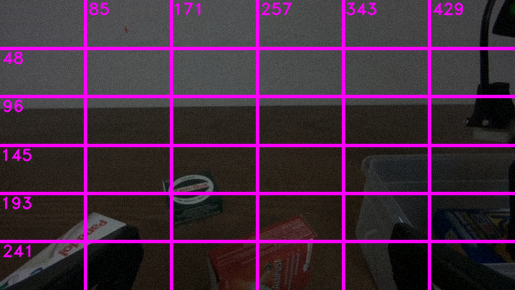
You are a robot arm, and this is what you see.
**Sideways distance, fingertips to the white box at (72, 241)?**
185 millimeters to the left to line up with the white box at (72, 241).

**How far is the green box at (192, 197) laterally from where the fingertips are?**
Looks like 81 millimeters to the left.

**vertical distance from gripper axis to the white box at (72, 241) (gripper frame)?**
The white box at (72, 241) is 126 millimeters down.

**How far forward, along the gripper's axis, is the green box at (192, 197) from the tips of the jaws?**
183 millimeters ahead.

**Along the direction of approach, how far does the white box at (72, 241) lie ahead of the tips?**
117 millimeters more.

